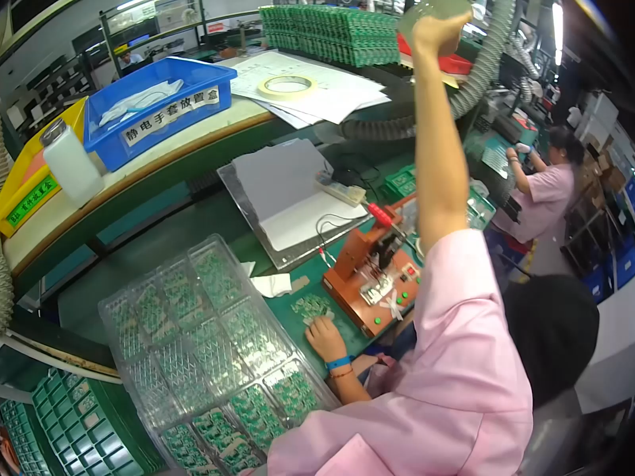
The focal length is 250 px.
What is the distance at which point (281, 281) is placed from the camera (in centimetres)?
68.4

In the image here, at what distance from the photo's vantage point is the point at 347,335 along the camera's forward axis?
2.109 feet

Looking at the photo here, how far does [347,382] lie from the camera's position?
496 millimetres

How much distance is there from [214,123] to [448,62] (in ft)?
2.898

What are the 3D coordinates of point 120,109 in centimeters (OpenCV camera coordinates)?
(-42.4, -29.3, 35.2)

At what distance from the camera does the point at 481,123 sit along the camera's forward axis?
1.393 metres

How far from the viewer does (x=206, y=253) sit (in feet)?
1.943

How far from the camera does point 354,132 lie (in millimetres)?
864

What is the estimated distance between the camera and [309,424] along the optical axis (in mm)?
219

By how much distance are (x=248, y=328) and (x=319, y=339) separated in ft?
0.539

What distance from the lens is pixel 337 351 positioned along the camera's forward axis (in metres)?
0.529

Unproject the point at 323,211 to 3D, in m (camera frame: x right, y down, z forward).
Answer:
(0.021, -0.088, 0.807)

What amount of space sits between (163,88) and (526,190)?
1.659 m

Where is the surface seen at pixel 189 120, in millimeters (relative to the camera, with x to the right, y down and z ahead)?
(-185, -178, 298)

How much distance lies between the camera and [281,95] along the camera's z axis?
358 millimetres

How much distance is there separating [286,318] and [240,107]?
52.1cm

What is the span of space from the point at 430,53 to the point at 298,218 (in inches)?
25.01
